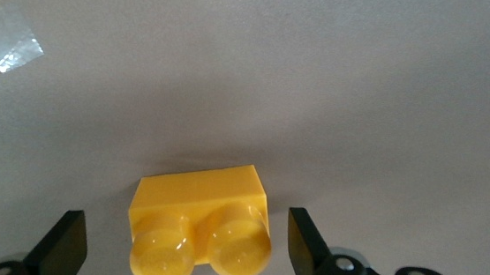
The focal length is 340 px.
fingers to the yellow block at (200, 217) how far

1.3 cm in a straight line.

